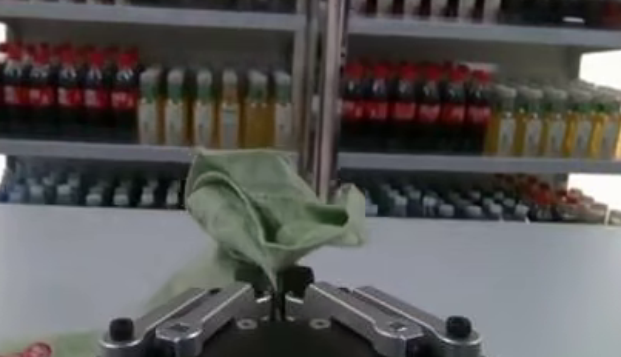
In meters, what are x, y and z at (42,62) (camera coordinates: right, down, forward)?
(-0.704, -0.305, 1.240)

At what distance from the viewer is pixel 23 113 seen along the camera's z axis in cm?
123.3

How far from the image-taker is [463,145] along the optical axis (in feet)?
4.880

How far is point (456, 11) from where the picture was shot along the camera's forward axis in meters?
1.408

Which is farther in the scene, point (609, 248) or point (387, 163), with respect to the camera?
point (387, 163)

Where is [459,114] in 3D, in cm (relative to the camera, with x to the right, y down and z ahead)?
(40.0, -17.6, 143.9)

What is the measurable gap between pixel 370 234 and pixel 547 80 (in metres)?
1.364

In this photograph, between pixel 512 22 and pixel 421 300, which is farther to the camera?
pixel 512 22

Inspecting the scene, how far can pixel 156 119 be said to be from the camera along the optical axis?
4.227ft

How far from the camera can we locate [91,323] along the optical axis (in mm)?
379

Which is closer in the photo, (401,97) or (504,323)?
(504,323)

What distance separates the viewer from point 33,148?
1224 millimetres

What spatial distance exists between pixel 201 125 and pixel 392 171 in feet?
2.189

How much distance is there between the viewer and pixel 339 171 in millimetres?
1645

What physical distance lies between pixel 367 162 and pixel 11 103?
952 mm

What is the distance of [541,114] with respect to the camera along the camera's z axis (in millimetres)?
1488

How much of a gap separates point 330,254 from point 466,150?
104.3 cm
